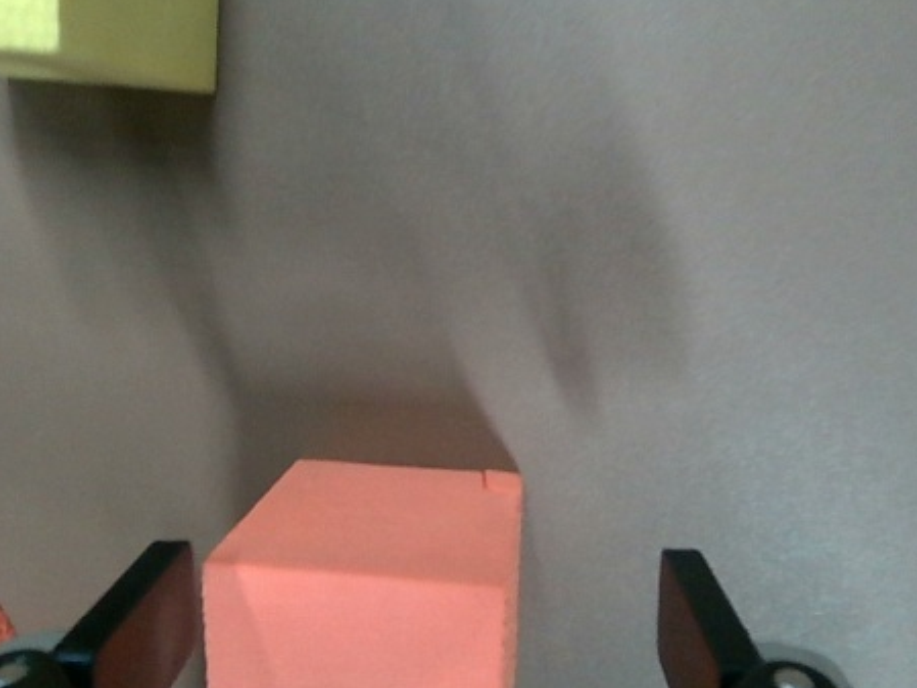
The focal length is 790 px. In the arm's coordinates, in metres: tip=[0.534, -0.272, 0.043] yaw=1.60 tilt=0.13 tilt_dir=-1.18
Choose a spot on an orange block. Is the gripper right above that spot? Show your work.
Orange block: pixel (360, 597)
Spot straight below the gripper: (428, 589)
Offset right in the image ~ -0.010 m
Offset up in the image ~ 0.006 m
Image right, in the arm's axes = (cos(yaw), sin(yaw)) = (cos(1.60), sin(1.60)) = (-0.029, 1.000)
Image up, in the arm's axes = (-sin(yaw), cos(yaw)) = (-1.000, -0.029)
Move = offset right * image right + offset up * image up = -0.010 * (-0.029, 1.000) + 0.006 * (-1.000, -0.029) = (-0.006, -0.010) m
New position = tip + move = (0.534, -0.272) + (-0.006, -0.010) = (0.528, -0.282) m
Distance to move = sqrt((-0.006)**2 + (-0.010)**2) = 0.012 m
Lined up (within 0.02 m)? 0.012 < 0.02, so yes
